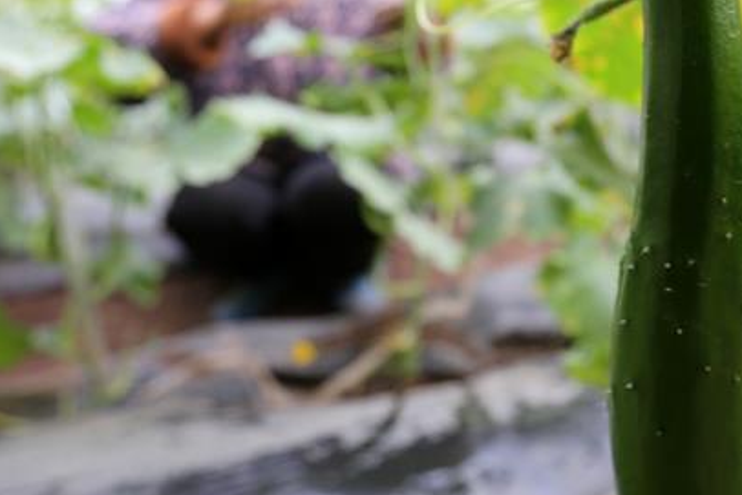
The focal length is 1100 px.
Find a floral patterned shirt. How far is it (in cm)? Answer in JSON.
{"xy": [307, 15], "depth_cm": 173.8}
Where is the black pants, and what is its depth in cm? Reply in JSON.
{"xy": [278, 223], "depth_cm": 175.3}
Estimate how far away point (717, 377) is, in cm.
34.1
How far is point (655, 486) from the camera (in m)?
0.35
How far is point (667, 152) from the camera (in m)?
0.33
